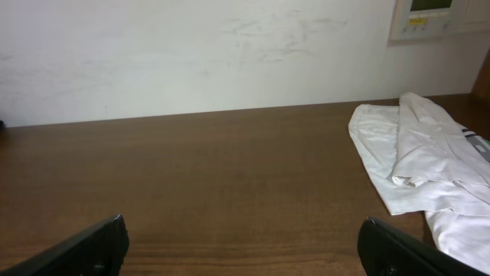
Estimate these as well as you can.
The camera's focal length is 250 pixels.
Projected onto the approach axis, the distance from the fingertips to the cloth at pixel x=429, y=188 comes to 200 millimeters.
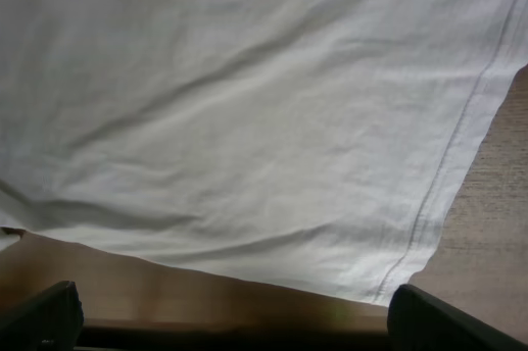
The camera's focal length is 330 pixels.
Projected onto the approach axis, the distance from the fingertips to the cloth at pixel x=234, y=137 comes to 167 millimeters.
